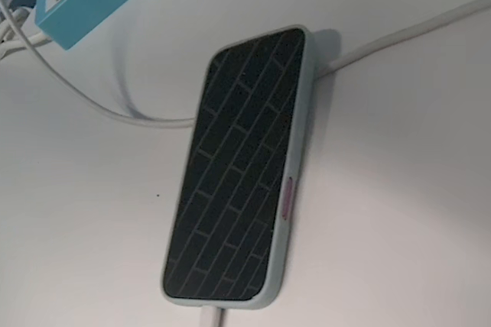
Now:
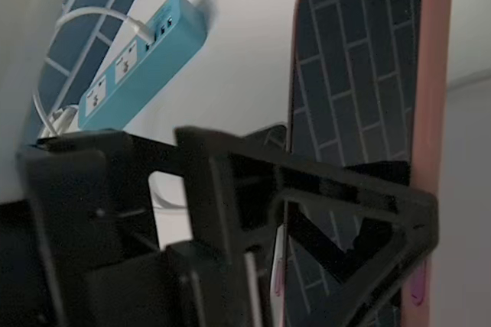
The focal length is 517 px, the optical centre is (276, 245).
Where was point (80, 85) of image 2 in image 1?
out of view
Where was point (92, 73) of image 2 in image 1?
out of view
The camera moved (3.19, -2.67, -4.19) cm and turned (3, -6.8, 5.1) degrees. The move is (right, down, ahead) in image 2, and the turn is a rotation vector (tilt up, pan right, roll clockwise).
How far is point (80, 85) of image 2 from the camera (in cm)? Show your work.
Match in image 1: out of view, so can't triangulate
Estimated depth ~ 66.0 cm
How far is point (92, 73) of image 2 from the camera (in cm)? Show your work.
Match in image 1: out of view, so can't triangulate
Estimated depth ~ 66.3 cm
